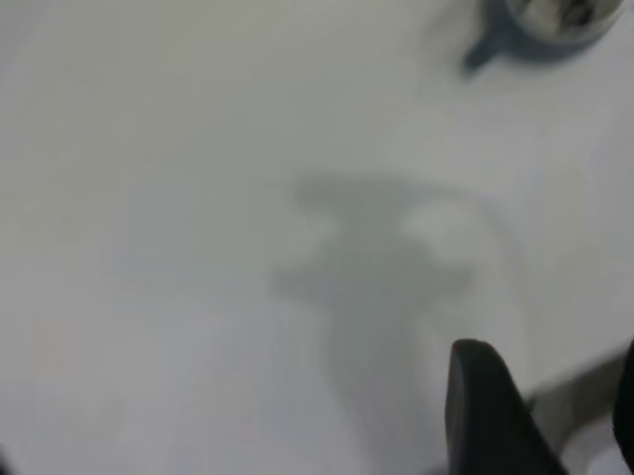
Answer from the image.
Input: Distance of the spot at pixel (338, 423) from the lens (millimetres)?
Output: 537
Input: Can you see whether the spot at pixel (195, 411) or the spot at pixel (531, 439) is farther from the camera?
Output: spot at pixel (195, 411)
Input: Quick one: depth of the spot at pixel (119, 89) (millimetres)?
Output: 538
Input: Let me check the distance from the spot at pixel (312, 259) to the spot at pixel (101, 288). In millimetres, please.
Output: 194
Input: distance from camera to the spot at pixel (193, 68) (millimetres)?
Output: 530
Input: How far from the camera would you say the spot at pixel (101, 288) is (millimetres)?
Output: 552
